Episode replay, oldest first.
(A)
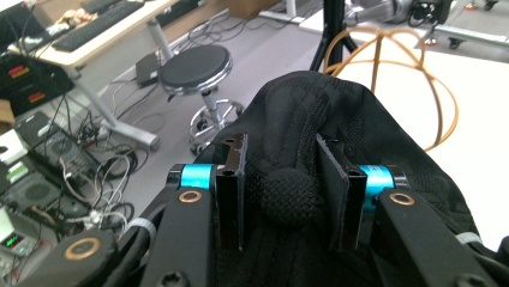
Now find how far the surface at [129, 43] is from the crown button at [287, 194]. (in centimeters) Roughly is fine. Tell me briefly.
176cm or so.
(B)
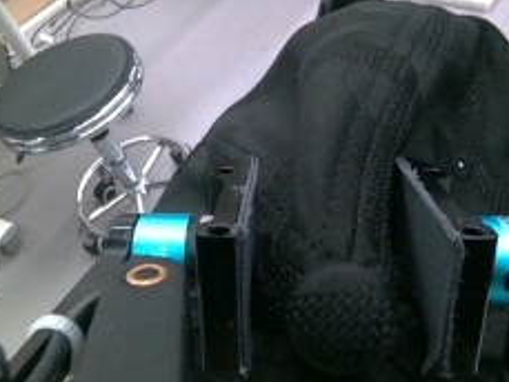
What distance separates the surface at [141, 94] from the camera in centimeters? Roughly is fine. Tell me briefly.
Roughly 164cm.
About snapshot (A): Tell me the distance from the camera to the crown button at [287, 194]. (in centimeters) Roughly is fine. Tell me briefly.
Approximately 9cm.
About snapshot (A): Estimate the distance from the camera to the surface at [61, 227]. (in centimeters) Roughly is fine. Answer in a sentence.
The surface at [61, 227] sits about 114cm away.
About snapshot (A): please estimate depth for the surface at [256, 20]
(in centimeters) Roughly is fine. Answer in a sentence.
It's about 235cm away.
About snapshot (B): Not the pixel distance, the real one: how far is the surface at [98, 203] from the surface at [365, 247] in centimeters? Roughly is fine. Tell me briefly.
Around 127cm.
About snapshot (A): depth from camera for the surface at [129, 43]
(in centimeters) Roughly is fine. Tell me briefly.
Roughly 155cm.
